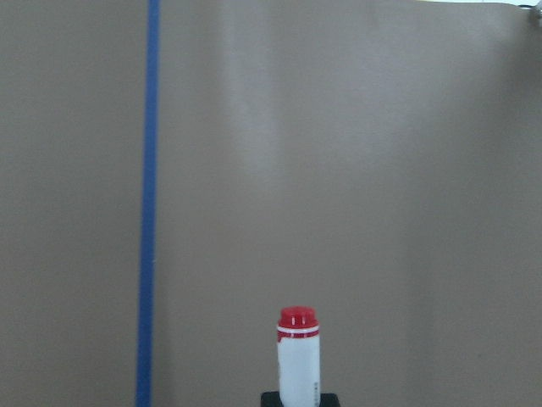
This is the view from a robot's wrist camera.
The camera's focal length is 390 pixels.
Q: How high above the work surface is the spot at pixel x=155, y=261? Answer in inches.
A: 0.0
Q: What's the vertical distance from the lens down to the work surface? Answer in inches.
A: 11.6
